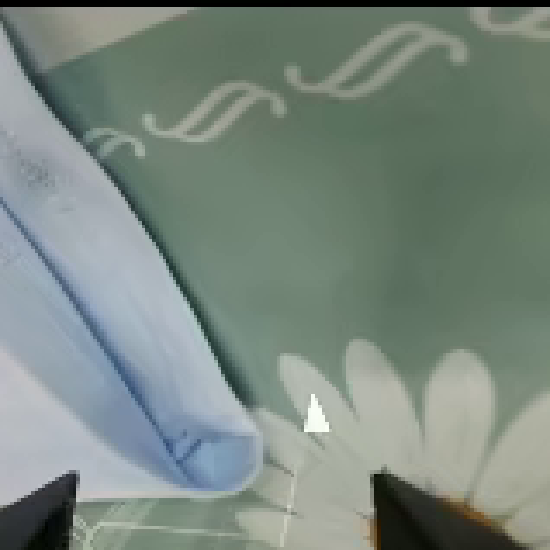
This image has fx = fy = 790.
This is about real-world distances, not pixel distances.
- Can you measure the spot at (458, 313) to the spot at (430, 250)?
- Measured point to point, the spot at (458, 313) and the spot at (430, 250) are 1.4 cm apart.
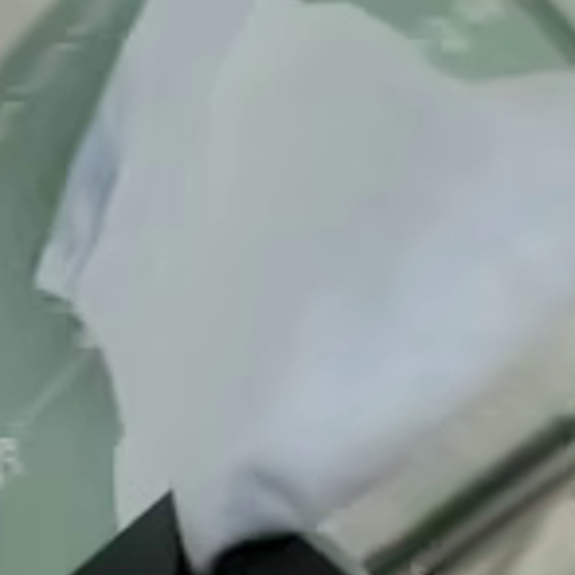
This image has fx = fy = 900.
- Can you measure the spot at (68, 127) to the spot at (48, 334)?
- Measured point to point, the spot at (68, 127) and the spot at (48, 334) are 10.6 cm apart.
